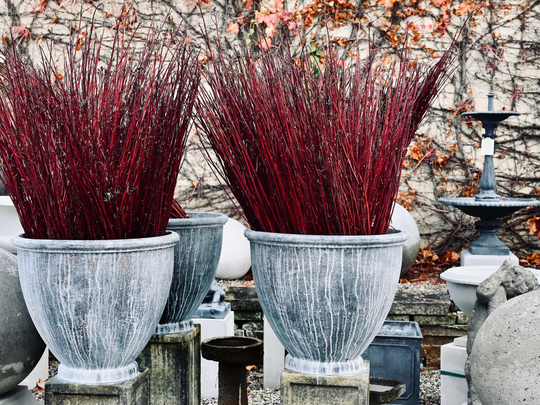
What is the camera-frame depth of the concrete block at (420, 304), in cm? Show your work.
Opposite edges: (393, 301), (451, 302)
Physical size across the view ≈ 32.9 cm
Size in the image = √((451 − 393)² + (302 − 301)²) = 58 px
Focal length ≈ 630 px
Distance = focal length × physical size / size in the image = 630 × 32.9 / 58 = 357.4 cm
